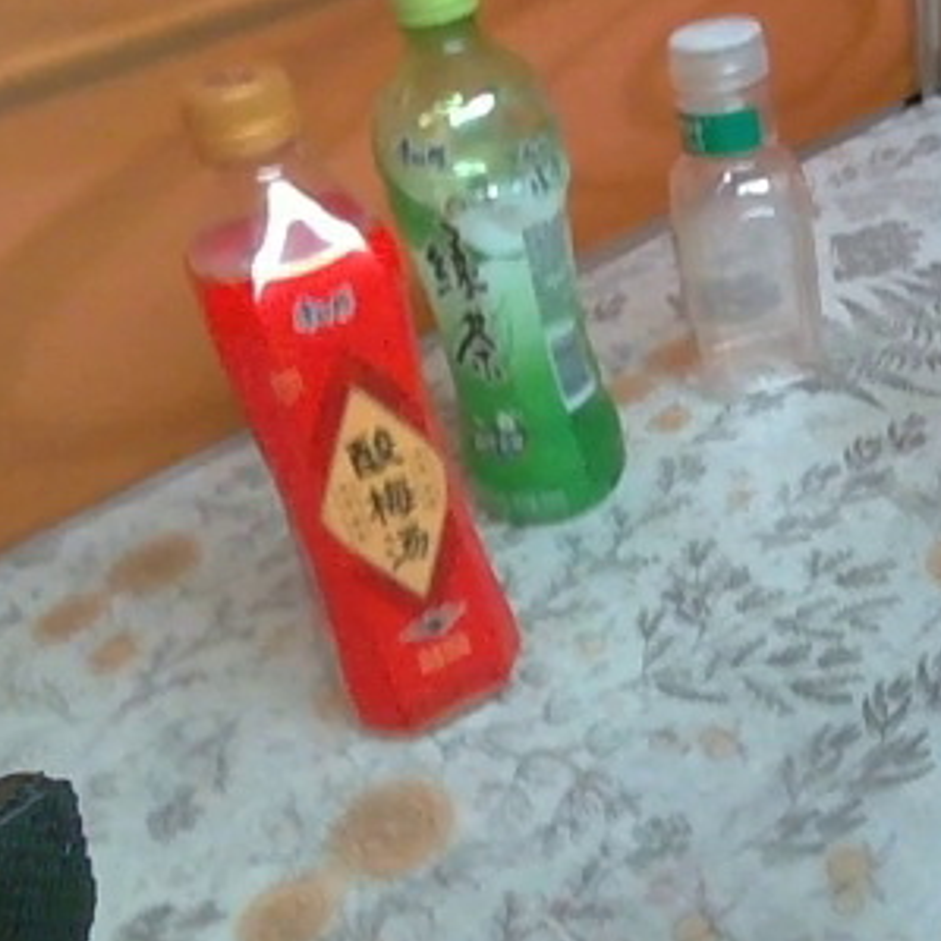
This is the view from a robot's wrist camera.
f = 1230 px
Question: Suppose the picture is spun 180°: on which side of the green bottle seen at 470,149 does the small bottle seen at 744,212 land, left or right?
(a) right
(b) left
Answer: (b) left

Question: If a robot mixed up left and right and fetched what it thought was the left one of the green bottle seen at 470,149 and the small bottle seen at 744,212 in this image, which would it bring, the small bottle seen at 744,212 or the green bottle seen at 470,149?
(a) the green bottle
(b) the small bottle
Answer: (b) the small bottle

